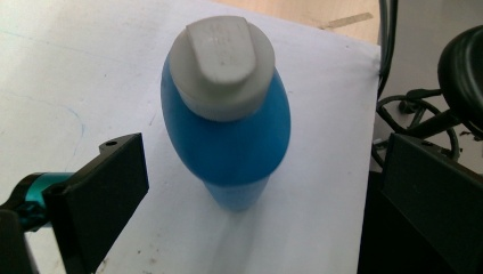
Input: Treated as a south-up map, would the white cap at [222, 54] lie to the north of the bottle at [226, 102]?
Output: no
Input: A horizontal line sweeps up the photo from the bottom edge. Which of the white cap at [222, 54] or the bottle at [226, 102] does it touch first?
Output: the bottle
